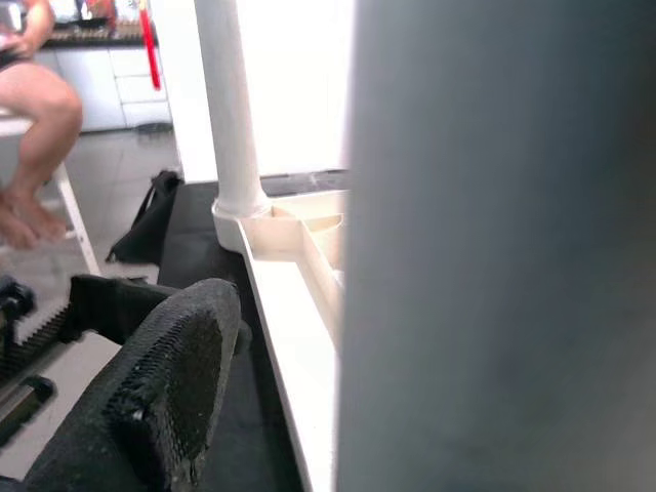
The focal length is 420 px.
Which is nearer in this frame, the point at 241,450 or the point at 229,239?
the point at 241,450

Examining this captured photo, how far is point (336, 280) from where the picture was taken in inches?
12.81

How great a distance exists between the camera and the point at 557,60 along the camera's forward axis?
3.8cm

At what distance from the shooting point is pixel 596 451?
0.060m

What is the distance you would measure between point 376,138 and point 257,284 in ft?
0.867

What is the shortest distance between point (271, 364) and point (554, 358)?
241 mm

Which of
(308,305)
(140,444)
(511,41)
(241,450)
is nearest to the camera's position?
(511,41)

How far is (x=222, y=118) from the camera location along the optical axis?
388 millimetres

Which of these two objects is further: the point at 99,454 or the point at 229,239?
the point at 229,239

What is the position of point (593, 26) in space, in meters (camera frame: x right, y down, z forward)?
(0.023, -0.019, 0.037)

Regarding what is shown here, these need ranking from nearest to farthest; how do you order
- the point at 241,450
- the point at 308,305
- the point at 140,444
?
the point at 140,444
the point at 241,450
the point at 308,305

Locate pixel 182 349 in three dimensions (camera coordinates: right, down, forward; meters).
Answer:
(-0.025, 0.018, 0.070)

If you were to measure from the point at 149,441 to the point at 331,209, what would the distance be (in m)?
0.403

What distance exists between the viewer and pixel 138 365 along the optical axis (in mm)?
64

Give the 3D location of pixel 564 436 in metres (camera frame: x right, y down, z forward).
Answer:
(0.033, 0.027, 0.058)

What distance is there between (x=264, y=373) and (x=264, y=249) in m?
0.151

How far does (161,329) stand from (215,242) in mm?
372

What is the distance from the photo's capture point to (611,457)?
6.1 cm

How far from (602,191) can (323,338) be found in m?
0.253

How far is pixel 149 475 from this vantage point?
0.061 metres

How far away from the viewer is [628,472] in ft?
0.210

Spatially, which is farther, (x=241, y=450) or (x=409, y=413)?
(x=241, y=450)

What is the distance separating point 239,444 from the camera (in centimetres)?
22.5
